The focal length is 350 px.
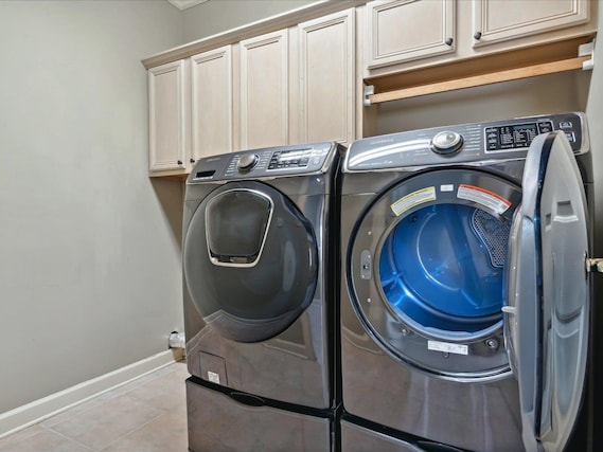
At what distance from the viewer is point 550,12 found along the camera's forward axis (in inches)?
51.5

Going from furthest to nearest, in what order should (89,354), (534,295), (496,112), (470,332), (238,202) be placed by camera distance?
(89,354), (496,112), (238,202), (470,332), (534,295)

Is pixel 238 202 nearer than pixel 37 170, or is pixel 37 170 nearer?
pixel 238 202

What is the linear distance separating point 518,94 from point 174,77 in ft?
6.60

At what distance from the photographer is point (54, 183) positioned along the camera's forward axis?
196 centimetres

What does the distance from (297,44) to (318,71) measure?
8.3 inches

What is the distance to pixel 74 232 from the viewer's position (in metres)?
2.06

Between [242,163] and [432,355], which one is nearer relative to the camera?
[432,355]

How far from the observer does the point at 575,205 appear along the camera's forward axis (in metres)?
0.64

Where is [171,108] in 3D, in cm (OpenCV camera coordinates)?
(-85, -77, 231)

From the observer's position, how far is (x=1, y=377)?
1.75 metres

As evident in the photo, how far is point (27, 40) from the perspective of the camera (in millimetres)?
1838

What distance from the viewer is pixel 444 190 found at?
1.00 metres

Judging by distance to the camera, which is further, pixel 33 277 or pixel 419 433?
pixel 33 277

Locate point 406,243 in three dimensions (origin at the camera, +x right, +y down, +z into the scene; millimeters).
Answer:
(346, 59, 1157)

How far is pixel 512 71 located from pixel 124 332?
2590 millimetres

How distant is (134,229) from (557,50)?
2.48 m

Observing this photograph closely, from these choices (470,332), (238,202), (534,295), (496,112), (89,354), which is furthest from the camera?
(89,354)

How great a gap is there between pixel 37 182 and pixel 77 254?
1.47 ft

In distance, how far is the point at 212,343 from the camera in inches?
56.8

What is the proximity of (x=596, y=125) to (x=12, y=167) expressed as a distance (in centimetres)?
259

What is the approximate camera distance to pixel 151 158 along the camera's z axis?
7.97 feet

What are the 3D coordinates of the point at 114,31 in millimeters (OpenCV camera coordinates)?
(-1177, -1231, 2237)
